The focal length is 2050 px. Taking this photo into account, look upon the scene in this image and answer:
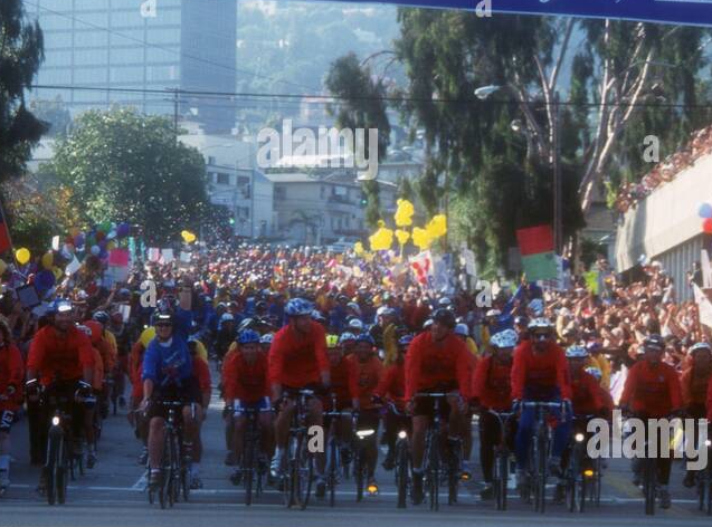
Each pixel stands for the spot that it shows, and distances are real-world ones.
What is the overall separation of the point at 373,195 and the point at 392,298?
61.4 feet

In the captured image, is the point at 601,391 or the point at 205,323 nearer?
the point at 601,391

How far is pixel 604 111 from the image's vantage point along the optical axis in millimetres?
56256

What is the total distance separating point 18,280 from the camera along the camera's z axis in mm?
32647

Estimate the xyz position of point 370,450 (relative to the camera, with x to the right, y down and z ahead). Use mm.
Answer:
(144, 1858, 20462)

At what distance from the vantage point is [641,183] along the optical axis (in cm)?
5336

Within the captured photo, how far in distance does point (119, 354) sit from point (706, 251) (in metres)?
11.7

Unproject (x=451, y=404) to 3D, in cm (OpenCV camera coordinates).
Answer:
(87, 129, 1885)

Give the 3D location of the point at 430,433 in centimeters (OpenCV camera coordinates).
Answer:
(69, 157, 1901)

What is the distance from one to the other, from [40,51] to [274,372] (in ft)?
127

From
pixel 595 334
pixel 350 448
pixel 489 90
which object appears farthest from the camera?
pixel 489 90

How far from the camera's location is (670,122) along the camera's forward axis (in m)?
56.2

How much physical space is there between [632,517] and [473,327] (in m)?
17.4

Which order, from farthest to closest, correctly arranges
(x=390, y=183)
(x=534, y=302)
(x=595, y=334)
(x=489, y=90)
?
(x=390, y=183)
(x=489, y=90)
(x=534, y=302)
(x=595, y=334)

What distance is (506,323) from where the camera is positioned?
3178cm

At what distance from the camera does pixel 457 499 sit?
20.3m

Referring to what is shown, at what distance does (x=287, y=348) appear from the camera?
18.4 meters

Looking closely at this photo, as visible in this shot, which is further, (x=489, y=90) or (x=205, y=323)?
(x=489, y=90)

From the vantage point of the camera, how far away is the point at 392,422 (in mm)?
21085

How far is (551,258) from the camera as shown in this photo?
40.9 metres

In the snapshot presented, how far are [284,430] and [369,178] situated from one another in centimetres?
4108

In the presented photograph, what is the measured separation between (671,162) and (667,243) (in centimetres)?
223

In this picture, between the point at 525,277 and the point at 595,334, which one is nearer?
the point at 595,334
